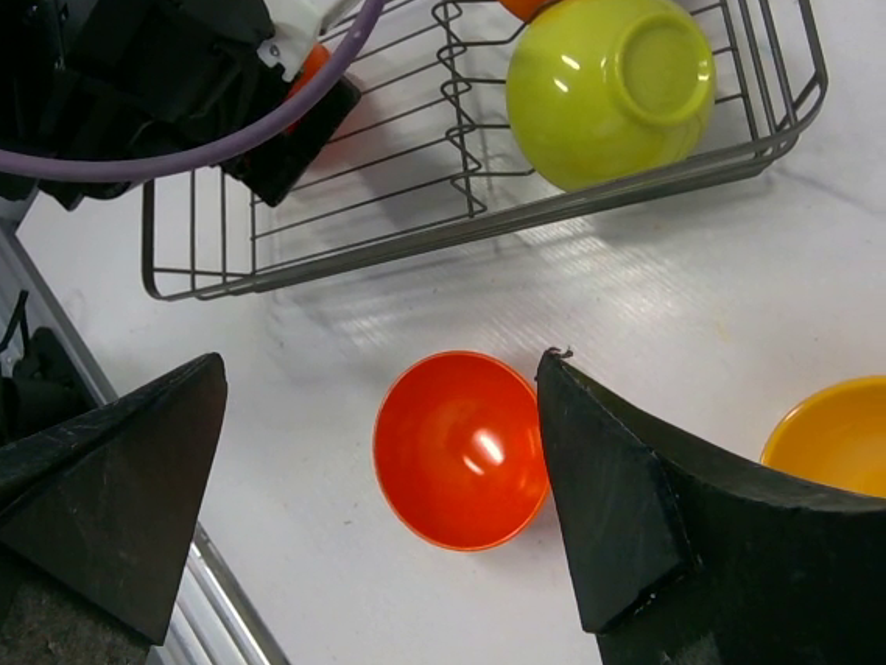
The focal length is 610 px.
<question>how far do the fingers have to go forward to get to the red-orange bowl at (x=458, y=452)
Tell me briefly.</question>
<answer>The red-orange bowl at (x=458, y=452) is 9.1 cm ahead.</answer>
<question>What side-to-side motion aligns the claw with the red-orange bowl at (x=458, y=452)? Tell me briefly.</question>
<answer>4.1 cm right, approximately.</answer>
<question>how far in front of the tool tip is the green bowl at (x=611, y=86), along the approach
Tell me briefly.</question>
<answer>17.1 cm from the fingertips.</answer>
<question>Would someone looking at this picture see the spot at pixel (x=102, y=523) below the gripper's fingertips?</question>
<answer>Yes.</answer>
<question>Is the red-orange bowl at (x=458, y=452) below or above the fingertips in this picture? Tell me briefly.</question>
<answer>The red-orange bowl at (x=458, y=452) appears below the fingertips in the picture.</answer>
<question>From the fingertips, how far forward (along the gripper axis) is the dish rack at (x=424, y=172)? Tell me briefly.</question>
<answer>It's 28.2 cm.</answer>
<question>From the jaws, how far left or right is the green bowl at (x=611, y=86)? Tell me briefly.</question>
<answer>It comes to 10.0 cm right.</answer>
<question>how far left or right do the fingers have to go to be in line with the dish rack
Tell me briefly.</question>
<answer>It's 2.1 cm right.</answer>
